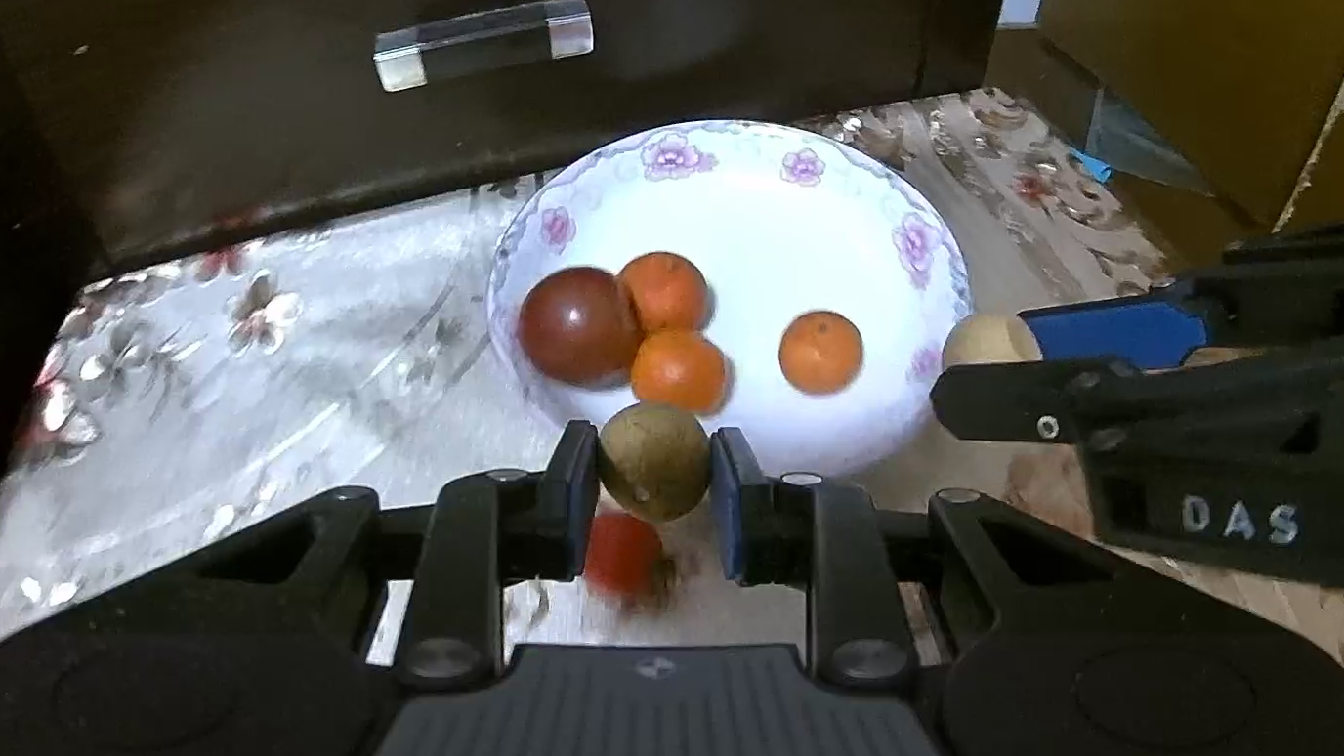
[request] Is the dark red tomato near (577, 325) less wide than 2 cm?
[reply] No
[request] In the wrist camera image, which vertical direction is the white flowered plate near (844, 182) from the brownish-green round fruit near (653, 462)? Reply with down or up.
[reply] Up
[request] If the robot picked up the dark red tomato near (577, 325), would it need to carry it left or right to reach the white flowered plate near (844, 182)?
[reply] Right
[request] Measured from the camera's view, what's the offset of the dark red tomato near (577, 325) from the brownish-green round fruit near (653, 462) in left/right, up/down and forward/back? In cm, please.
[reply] Left 2 cm, up 2 cm, forward 10 cm
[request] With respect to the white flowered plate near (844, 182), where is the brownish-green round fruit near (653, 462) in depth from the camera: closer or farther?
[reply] Closer
